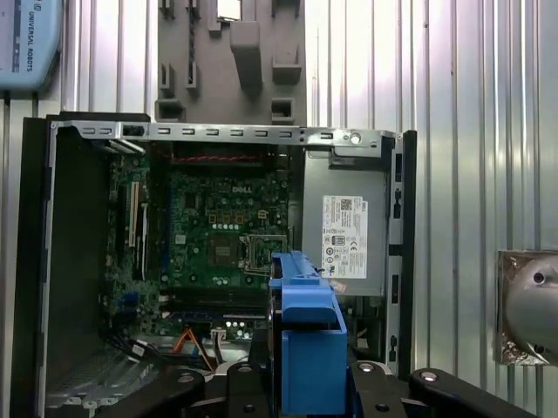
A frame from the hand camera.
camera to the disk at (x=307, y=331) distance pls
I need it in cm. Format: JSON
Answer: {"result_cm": 11.4}
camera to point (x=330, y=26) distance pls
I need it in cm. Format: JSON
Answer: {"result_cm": 49.7}
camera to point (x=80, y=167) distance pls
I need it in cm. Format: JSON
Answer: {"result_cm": 37.4}
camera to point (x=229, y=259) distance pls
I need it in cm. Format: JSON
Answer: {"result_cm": 46.4}
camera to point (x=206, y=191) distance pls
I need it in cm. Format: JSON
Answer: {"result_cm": 46.8}
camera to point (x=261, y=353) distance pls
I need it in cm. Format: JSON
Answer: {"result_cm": 13.2}
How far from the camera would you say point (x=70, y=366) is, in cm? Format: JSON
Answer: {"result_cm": 36.4}
